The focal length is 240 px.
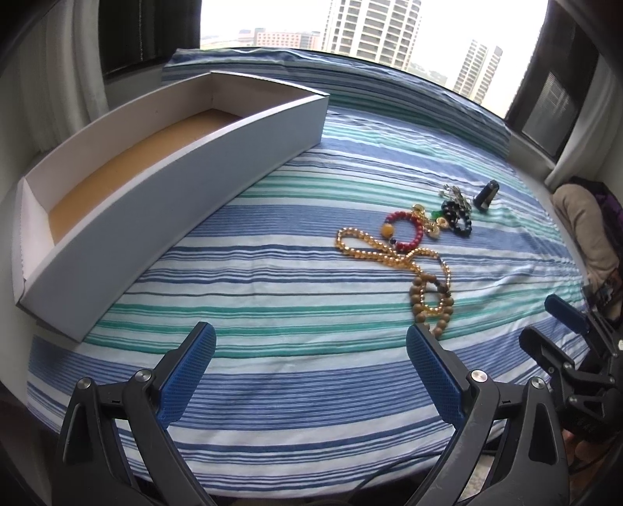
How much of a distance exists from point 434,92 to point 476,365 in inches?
29.14

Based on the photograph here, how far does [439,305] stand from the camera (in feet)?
0.825

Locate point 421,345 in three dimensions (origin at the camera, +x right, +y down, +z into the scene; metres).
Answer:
(0.051, 0.040, 0.095)

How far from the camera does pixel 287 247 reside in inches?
10.62

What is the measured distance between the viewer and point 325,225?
0.976ft

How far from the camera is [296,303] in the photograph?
23.3 cm

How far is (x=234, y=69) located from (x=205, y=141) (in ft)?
1.537

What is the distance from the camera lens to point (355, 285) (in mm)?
254

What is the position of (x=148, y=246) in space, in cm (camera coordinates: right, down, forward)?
(-16.9, -1.1, 21.3)

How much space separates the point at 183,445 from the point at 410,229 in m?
0.370

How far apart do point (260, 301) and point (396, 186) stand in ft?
0.962

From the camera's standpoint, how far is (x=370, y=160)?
1.341 ft

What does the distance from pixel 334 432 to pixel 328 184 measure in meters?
0.314

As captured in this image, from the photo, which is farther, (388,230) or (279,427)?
(388,230)

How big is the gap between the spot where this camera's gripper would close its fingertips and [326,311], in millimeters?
106

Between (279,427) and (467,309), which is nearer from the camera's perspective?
(279,427)

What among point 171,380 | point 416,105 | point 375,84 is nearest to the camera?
point 171,380

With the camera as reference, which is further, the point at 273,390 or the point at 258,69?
the point at 258,69

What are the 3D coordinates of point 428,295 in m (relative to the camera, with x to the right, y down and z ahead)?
(0.142, 0.045, 0.261)

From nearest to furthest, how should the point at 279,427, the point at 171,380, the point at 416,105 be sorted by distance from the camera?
1. the point at 171,380
2. the point at 279,427
3. the point at 416,105

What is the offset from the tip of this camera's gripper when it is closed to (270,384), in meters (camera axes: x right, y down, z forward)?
(-0.033, 0.075, 0.054)

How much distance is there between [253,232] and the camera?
0.274 meters

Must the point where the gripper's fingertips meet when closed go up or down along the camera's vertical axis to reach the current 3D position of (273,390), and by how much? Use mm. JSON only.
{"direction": "down", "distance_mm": 80}

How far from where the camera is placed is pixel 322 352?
0.208 meters

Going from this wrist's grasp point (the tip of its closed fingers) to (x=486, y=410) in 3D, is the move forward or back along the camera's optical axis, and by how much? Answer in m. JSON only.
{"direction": "back", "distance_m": 0.084}

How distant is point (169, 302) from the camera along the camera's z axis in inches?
8.27

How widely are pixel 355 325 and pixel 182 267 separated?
191mm
